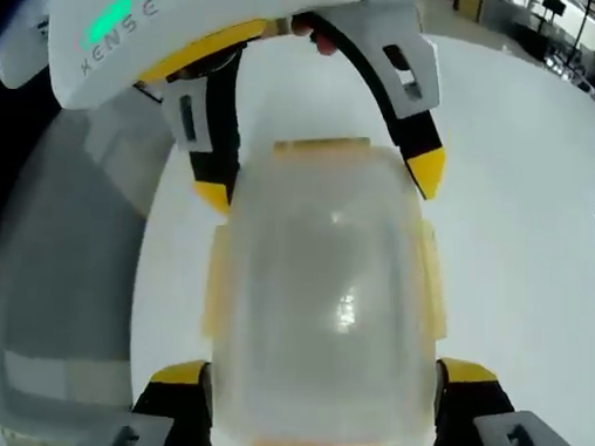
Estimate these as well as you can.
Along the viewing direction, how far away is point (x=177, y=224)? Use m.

Looks like 0.238 m.

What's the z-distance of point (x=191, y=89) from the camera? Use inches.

Around 3.7 in.

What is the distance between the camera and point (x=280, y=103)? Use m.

It's about 0.299 m away.

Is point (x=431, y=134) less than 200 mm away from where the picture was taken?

Yes.

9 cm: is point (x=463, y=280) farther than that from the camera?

Yes.

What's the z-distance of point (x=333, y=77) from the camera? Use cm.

31.6 cm, roughly.

